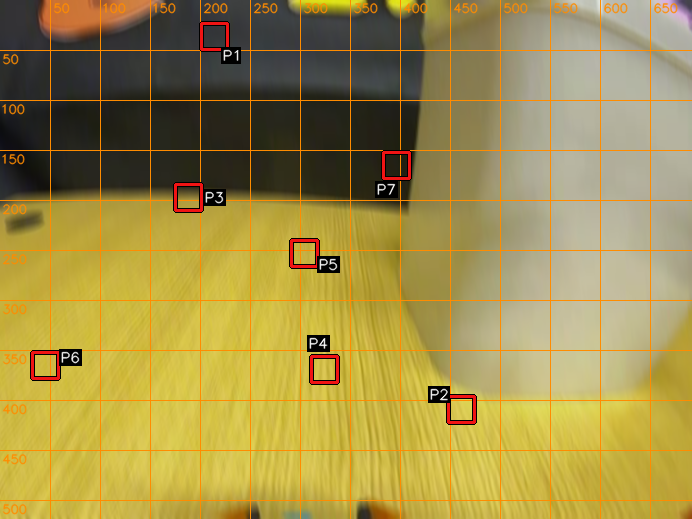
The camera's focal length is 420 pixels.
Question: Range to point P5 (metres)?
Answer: 0.372

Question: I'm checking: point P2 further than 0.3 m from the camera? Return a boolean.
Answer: False

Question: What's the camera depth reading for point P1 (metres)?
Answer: 0.463

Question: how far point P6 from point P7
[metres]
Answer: 0.473

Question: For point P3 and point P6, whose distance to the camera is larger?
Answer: point P3

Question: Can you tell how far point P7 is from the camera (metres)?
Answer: 0.537

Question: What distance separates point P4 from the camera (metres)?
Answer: 0.223

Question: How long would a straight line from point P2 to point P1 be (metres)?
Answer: 0.558

